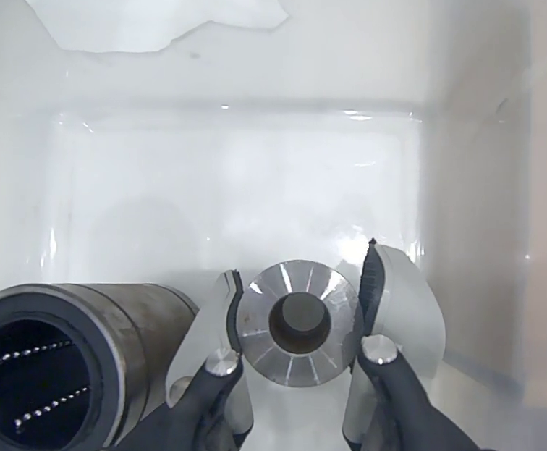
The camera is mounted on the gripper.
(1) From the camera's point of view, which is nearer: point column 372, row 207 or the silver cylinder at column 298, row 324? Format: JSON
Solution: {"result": "silver cylinder at column 298, row 324"}
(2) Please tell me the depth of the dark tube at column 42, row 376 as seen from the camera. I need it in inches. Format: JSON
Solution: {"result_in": 4.5}
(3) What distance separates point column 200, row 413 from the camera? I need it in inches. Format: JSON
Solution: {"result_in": 2.9}
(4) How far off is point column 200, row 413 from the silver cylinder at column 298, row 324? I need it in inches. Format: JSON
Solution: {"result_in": 1.6}
